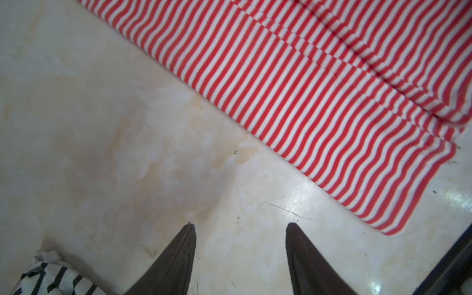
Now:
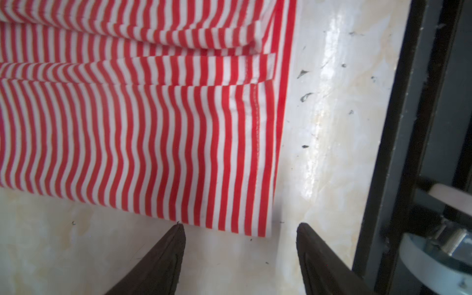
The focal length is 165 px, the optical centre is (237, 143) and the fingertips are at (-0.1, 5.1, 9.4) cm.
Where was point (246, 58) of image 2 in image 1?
[438, 121]
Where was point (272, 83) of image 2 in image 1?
[455, 146]
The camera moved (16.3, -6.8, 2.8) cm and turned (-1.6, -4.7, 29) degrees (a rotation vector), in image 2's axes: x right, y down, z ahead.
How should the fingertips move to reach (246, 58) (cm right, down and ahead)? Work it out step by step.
In image 1: (438, 121)
Lens distortion: small
Corrected for the turn = (438, 121) rotated by (1.6, 4.7, -29) degrees = (435, 4)
Disparity in x = 435 − 246 = 189 px
Pixels from centre = 435 − 237 = 198 px
Depth = (focal length × move right − pixels from centre × move ahead) / disparity = (165 × 16.3 − 198 × 2.8) / 189 = (2689.5 − 554.4) / 189 = 2135.1 / 189 = 11.3 cm
Right of the camera ≈ 0.6 cm
Down from the camera ≈ -5.4 cm
Offset = (right, down, depth) − fingertips = (0.6, -5.4, 11.3) − (-0.1, 5.1, 9.4) = (0.7, -10.5, 1.9) cm
Would the fingertips close on that exact spot? no
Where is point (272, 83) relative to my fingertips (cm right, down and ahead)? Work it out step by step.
In image 1: (455, 146)
Lens distortion: small
Corrected for the turn = (455, 146) rotated by (1.6, 4.7, -29) degrees = (467, 18)
Disparity in x = 467 − 272 = 195 px
Pixels from centre = 467 − 237 = 230 px
Depth = (focal length × move right − pixels from centre × move ahead) / disparity = (165 × 16.3 − 230 × 2.8) / 195 = (2689.5 − 644) / 195 = 2045.5 / 195 = 10.5 cm
Right of the camera ≈ 2.2 cm
Down from the camera ≈ -3.5 cm
Offset = (right, down, depth) − fingertips = (2.2, -3.5, 10.5) − (-0.1, 5.1, 9.4) = (2.3, -8.6, 1.1) cm
Would the fingertips close on that exact spot? no
